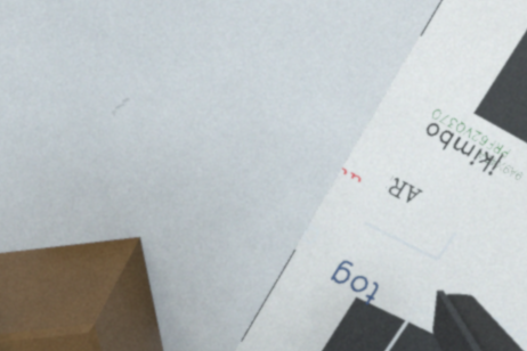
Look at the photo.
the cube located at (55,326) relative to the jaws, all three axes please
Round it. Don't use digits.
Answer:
one inch left, zero inches down, zero inches forward
